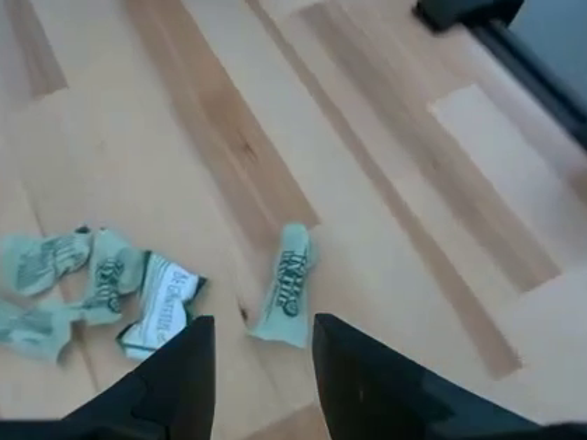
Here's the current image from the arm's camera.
**Does the TCP fall short of the pale green Stevia packet seen at [173, 286] after 0.05 m along its heading?**
Yes.

**Looking at the image, how far left or right of the fingertips is the pale green Stevia packet seen at [173, 286], in m? Just the number. Use signs: + is right.**
-0.036

